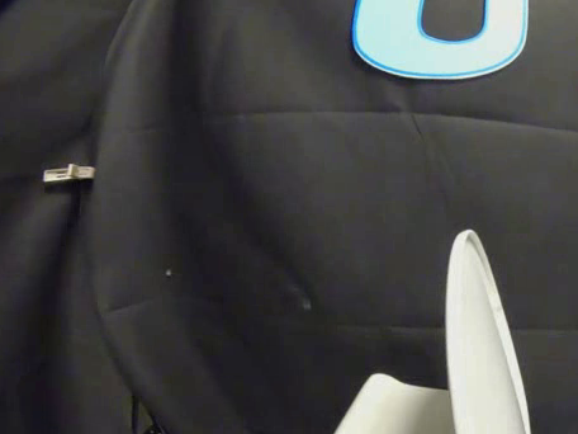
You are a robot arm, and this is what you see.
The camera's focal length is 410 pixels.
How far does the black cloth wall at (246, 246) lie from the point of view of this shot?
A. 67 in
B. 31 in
B.
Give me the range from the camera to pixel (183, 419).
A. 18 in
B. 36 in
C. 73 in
B.
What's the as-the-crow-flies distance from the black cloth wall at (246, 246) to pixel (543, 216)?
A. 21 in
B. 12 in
A.
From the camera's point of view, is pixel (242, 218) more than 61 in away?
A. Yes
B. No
B.
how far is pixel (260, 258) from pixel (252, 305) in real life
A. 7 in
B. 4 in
B.
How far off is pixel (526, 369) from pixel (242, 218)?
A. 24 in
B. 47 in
A.
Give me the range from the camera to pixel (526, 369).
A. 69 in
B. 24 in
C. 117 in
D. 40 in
B.
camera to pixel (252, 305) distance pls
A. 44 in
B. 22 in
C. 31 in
C.
